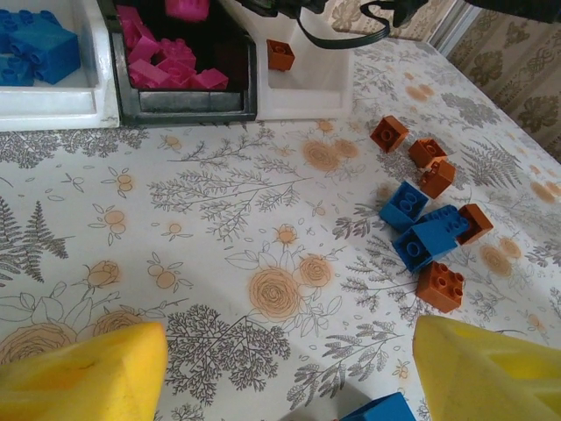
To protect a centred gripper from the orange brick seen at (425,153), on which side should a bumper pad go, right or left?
Right
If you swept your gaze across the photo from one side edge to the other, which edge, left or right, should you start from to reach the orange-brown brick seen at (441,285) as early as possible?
Right
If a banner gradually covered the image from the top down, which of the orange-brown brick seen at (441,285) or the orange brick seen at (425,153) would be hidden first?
The orange brick
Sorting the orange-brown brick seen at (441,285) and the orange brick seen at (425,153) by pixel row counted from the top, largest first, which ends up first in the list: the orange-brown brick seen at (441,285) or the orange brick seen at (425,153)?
The orange-brown brick
